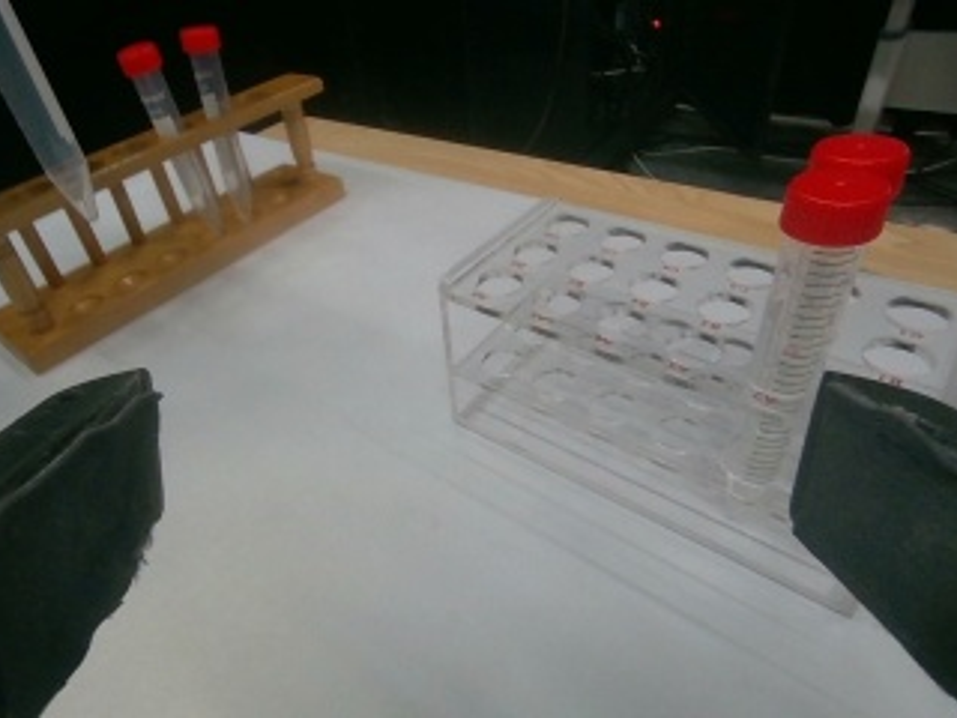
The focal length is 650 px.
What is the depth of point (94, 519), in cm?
7.2
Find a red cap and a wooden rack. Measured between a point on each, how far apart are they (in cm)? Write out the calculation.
Red cap: pixel (838, 201), depth ≈ 14.4 cm
Wooden rack: pixel (58, 315), depth ≈ 37.2 cm
Difference in the image plane ≈ 29.7 cm
Depth difference = 37.2 - 14.4 = 22.8 cm
Total distance = sqrt(difference in the image plane^2 + depth difference^2) = sqrt(29.7^2 + 22.8^2) = 37.4 cm
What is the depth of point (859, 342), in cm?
18.9
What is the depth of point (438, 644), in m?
0.208
